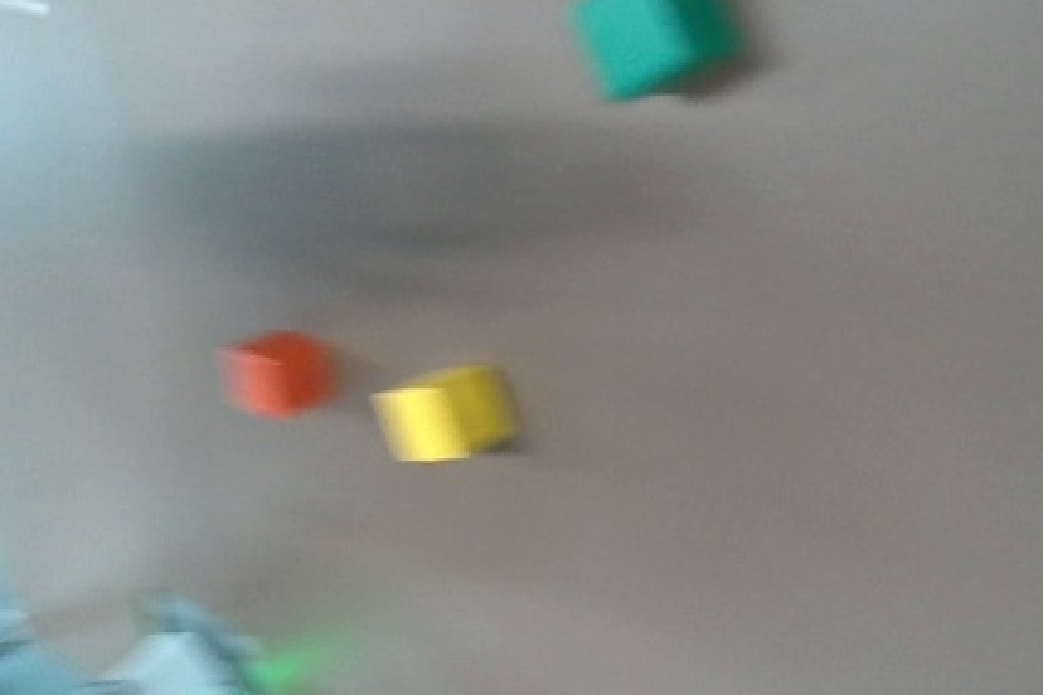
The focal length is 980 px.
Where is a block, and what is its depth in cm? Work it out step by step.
Pixel: (653, 28)
Opposite edges: (580, 47), (727, 0)
Apparent size = √((727 - 580)² + (47 - 0)²) = 154 px
Physical size ≈ 7.2 cm
Distance = focal length · physical size / apparent size = 980 · 7.2 / 154 = 45.8 cm
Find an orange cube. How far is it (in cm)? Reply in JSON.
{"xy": [278, 371], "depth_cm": 73.3}
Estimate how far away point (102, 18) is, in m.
0.805
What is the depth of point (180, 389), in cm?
95.4
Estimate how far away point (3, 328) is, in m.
1.186
